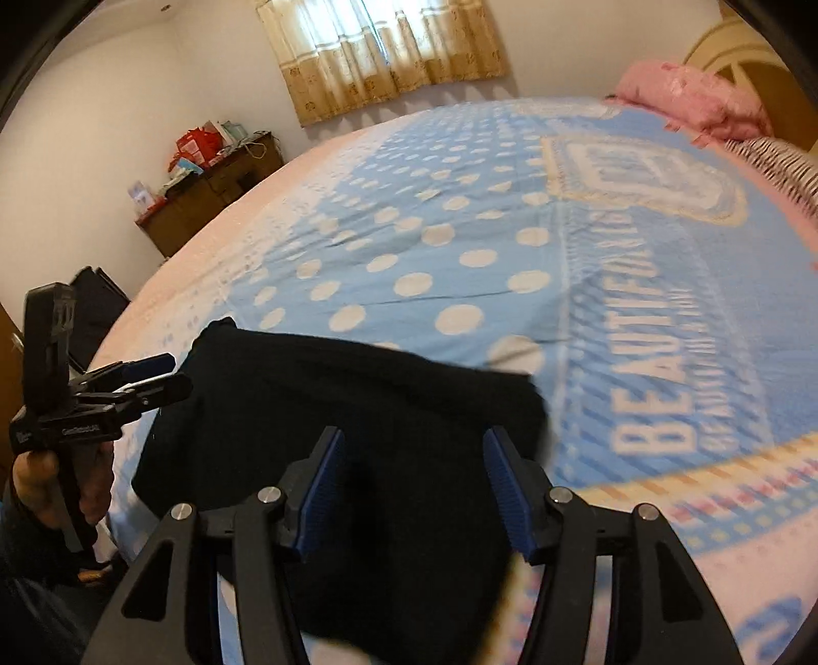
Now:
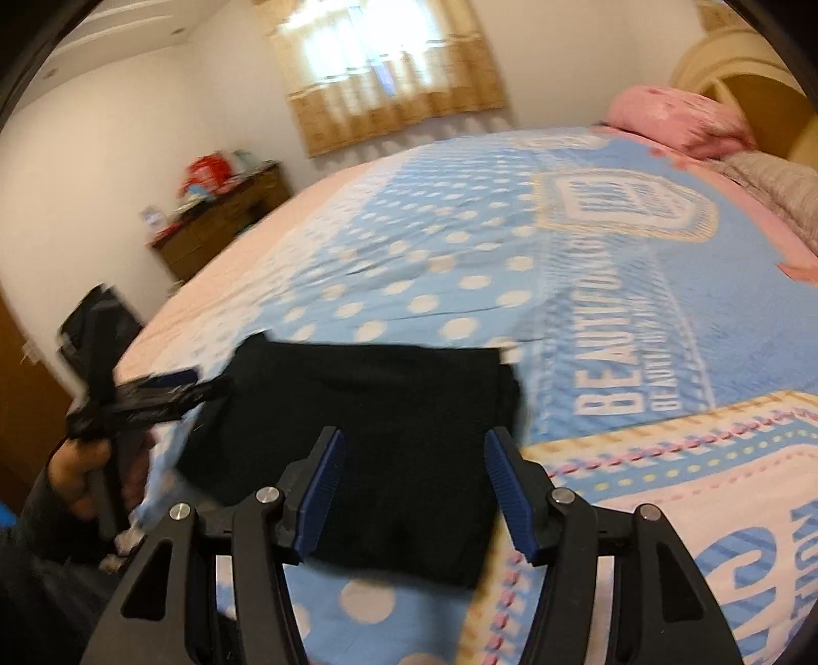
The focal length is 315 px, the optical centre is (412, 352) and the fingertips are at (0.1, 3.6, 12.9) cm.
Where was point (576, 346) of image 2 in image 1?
[612, 353]
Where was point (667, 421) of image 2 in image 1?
[720, 465]
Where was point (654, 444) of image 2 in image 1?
[703, 497]
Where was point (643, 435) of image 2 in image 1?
[692, 484]
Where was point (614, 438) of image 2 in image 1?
[658, 489]
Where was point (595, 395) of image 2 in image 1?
[636, 426]
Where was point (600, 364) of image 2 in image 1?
[642, 381]
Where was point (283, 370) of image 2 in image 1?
[252, 365]
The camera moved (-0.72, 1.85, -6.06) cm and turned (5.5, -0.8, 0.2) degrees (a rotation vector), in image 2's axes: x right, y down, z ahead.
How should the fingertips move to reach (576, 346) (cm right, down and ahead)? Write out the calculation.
Match in image 1: (612, 353)
Lens distortion: too large to triangulate
Depth by eye: about 20.8 cm
Right of the camera: about 12.0 cm
Down from the camera: about -0.4 cm
Offset = (right, down, depth) - fingertips = (12.0, -0.4, 20.8) - (0.1, 3.6, 12.9) = (11.9, -4.0, 7.9) cm
If I closed now, would that point be between the fingertips? no
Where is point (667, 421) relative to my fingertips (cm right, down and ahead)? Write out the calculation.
Match in image 1: (720, 465)
Lens distortion: too large to triangulate
Depth by eye: about 13.6 cm
Right of the camera: about 14.9 cm
Down from the camera: about 4.0 cm
Offset = (right, down, depth) - fingertips = (14.9, 4.0, 13.6) - (0.1, 3.6, 12.9) = (14.8, 0.4, 0.7) cm
If I closed now, would that point be between the fingertips? no
